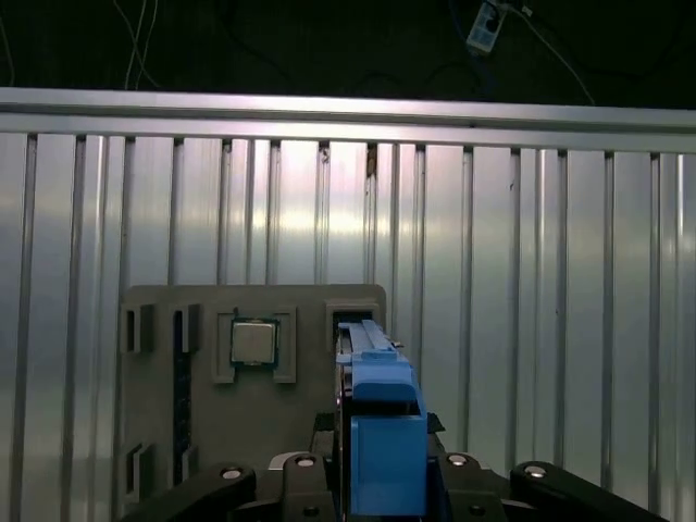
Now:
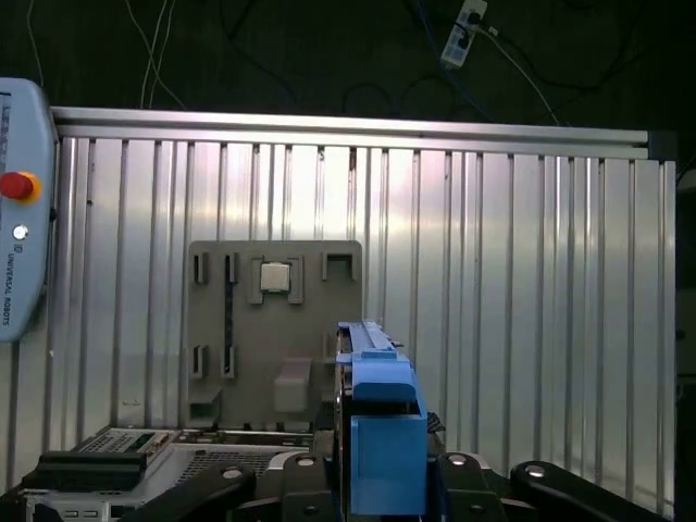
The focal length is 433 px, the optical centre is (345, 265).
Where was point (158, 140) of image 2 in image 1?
[81, 135]
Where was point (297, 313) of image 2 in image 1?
[287, 398]
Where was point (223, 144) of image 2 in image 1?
[178, 139]
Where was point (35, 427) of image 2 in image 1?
out of view
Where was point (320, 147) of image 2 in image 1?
[322, 142]
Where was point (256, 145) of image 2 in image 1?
[226, 140]
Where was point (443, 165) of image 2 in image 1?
[507, 169]
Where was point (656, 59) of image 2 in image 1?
out of view
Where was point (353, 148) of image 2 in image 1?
[373, 144]
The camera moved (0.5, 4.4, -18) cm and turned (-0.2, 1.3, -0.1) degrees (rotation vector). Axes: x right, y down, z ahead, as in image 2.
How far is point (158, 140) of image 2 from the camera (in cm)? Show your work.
In image 1: (81, 135)
Lens distortion: small
With the camera's turn undone = (81, 135) rotated by (0.2, -1.3, 0.1) degrees = (67, 131)
Parallax in x = 67 − 158 = -91 px
Pixels from centre = 67 − 345 = -278 px
Depth = (focal length × move right − pixels from centre × move ahead) ÷ parallax = (433 × 0.5 − (-278) × (-18)) ÷ (-91) = (216.5 − 5004) ÷ (-91) = -4787.5 ÷ (-91) = 52.6 cm
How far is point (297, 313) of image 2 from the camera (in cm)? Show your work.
In image 1: (287, 398)
Lens distortion: small
With the camera's turn undone = (287, 398) rotated by (0.2, -1.3, 0.1) degrees = (277, 397)
Parallax in y = 397 − 313 = 84 px
Pixels from centre = 397 − 265 = 132 px
Depth = (focal length × move down − pixels from centre × move ahead) ÷ parallax = (433 × 4.4 − 132 × (-18)) ÷ 84 = (1905.2 − (-2376)) ÷ 84 = 4281.2 ÷ 84 = 51.0 cm
